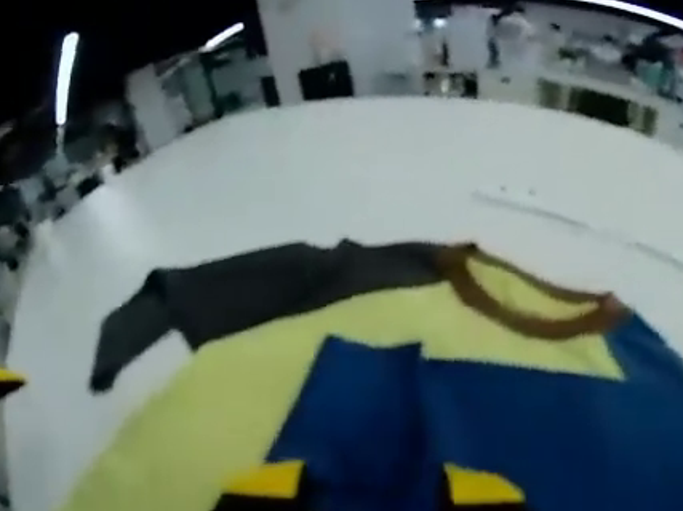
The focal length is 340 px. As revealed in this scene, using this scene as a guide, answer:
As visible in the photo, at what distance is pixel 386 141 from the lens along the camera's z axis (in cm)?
57.2

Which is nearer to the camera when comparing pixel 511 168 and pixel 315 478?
pixel 315 478

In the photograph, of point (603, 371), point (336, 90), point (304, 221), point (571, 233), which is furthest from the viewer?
point (336, 90)

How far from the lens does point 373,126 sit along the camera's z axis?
68.6 cm

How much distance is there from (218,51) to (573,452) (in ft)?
18.395

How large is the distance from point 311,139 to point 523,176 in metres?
0.452

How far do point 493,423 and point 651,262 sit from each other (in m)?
0.235

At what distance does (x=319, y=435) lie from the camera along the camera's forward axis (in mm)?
158

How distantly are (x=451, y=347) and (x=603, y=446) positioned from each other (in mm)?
109

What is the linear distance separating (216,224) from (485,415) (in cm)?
39.1

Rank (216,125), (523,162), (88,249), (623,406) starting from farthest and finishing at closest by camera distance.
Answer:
1. (216,125)
2. (88,249)
3. (523,162)
4. (623,406)

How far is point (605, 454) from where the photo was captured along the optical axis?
0.344ft

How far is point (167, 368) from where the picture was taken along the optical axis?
8.98 inches

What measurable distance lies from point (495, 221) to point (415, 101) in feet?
2.385

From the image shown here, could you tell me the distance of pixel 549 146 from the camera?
1.534 feet

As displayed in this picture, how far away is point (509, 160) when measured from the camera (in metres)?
0.427

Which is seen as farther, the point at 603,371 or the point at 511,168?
the point at 511,168

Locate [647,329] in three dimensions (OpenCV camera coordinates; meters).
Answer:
(0.206, 0.041, 0.153)

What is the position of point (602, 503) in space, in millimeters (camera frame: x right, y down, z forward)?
(120, 109, 86)

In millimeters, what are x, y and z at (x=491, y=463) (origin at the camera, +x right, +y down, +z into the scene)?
(71, 96, 124)

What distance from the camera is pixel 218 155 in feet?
2.636

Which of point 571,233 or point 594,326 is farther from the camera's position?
point 571,233

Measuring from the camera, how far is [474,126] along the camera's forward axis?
590 millimetres
